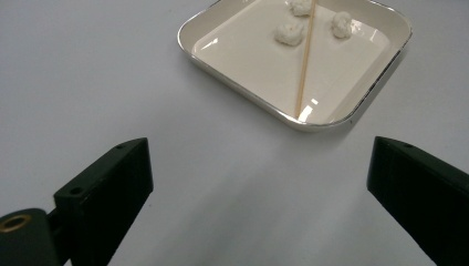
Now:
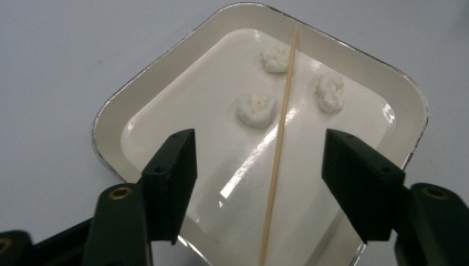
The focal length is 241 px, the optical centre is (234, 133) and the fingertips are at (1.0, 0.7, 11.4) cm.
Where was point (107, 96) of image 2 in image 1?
[183, 21]
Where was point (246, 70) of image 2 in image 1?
[279, 14]
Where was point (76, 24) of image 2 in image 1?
out of view
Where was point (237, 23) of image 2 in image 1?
out of view
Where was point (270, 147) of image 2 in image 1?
[299, 56]
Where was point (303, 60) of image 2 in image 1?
[321, 9]
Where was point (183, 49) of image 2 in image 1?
[230, 1]
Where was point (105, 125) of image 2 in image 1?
[185, 37]
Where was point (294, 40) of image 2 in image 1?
out of view
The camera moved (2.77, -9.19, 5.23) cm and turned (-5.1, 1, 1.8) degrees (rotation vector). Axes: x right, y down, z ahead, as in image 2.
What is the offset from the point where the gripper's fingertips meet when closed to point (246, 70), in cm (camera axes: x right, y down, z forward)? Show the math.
In image 1: (279, 14)
Lens distortion: small
With the camera's turn undone = (279, 14) rotated by (5.1, -1, -1.8) degrees = (273, -15)
Disparity in y = -15 - 70 = -85 px
Pixels from centre = -15 - 133 = -148 px
Depth = (focal length * move down - pixels from centre * move ahead) / disparity = (241 * (-9.19) - (-148) * 5.23) / (-85) = (-2214.79 - (-774.04)) / (-85) = -1440.75 / (-85) = 16.9 cm
Right of the camera = (x - centre x) * depth / focal length = (246 - 234) * 16.9 / 241 = 0.8 cm
Down from the camera = (y - centre y) * depth / focal length = (70 - 133) * 16.9 / 241 = -4.4 cm
Offset = (right, down, depth) - fingertips = (0.8, -4.4, 16.9) - (1.0, 0.7, 11.4) = (-0.2, -5.1, 5.5) cm
Between the fingers? no
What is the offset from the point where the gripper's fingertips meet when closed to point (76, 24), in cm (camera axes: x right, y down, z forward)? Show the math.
In image 1: out of view, so can't triangulate
Estimated depth ≈ 19.8 cm
Right of the camera = (x - centre x) * depth / focal length = (76 - 234) * 19.8 / 241 = -13.0 cm
Down from the camera = (y - centre y) * depth / focal length = (24 - 133) * 19.8 / 241 = -9.0 cm
Offset = (right, down, depth) - fingertips = (-13.0, -9.0, 19.8) - (1.0, 0.7, 11.4) = (-14.0, -9.7, 8.4) cm
Between the fingers? no
